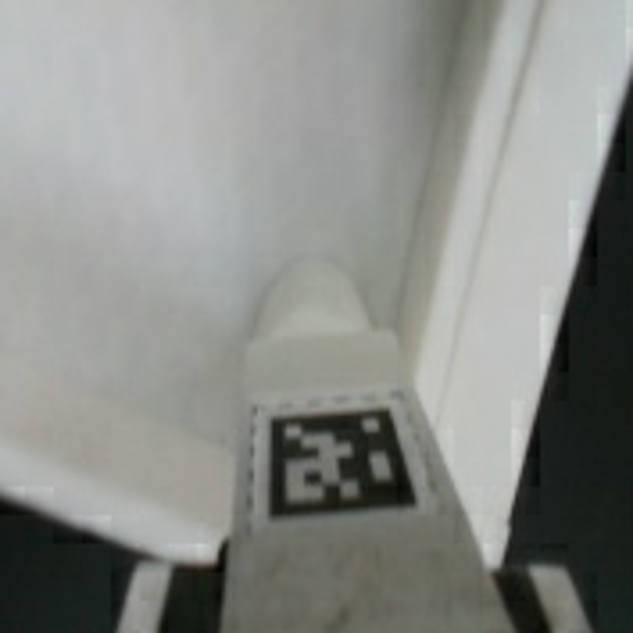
(1) The point at 455,209 or the point at 212,162: which one is farther away from the camera?
A. the point at 455,209
B. the point at 212,162
Solution: B.
(2) What distance separates the point at 627,380 from the camera?
A. 7.2 cm
B. 15.6 cm
C. 3.3 cm
D. 33.6 cm
Solution: B.
(3) Along the camera's depth axis, how much farther is the point at 273,26 than the point at 491,134 in cm?
Solution: 2.0 cm.
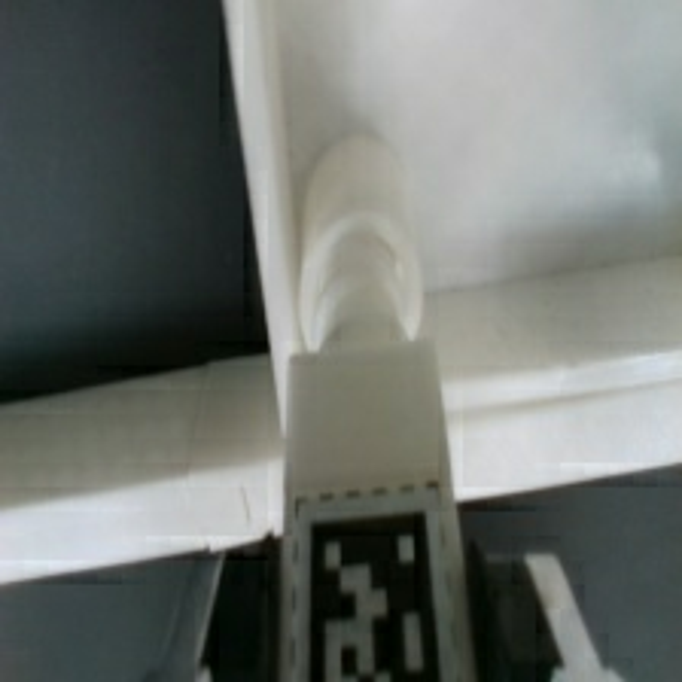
(4) The point at 580,220 or the point at 525,531: which one is farther away from the camera?
A. the point at 580,220
B. the point at 525,531
Solution: B.
(5) What distance separates the point at 25,607 from the camera?
A. 47.1 cm
B. 22.3 cm
Solution: B.
